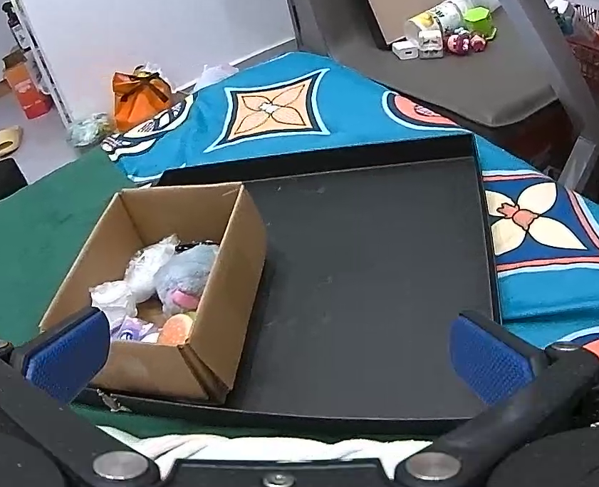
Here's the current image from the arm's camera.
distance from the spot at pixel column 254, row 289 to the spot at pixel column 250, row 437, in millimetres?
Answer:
141 mm
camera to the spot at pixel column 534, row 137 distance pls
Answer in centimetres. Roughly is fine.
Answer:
73 cm
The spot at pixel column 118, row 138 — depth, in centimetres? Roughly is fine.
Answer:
82 cm
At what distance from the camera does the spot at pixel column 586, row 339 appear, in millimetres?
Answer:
399 mm
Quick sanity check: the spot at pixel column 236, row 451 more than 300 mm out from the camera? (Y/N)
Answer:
Y
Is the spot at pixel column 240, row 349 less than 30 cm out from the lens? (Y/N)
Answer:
N
